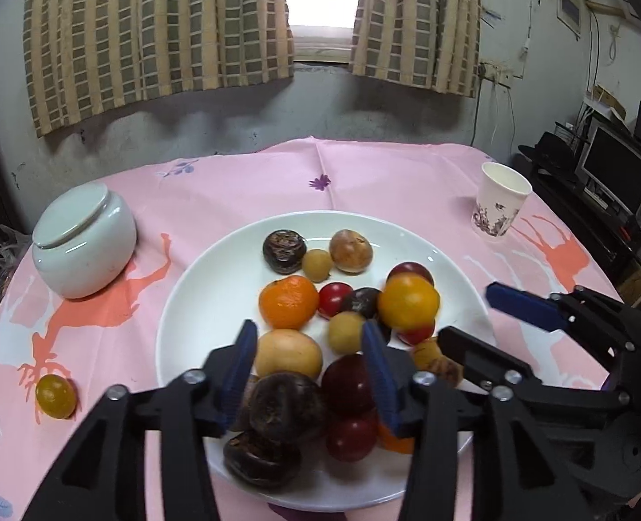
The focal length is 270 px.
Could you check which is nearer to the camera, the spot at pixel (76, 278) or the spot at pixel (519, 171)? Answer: That would be the spot at pixel (76, 278).
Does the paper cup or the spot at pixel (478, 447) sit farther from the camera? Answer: It's the paper cup.
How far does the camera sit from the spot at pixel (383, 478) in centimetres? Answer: Close to 12.3 cm.
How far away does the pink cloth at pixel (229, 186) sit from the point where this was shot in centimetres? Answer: Roughly 34.6 cm from the viewpoint.
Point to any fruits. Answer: (353, 312)
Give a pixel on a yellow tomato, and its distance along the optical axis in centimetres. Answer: (408, 302), 16.3 cm
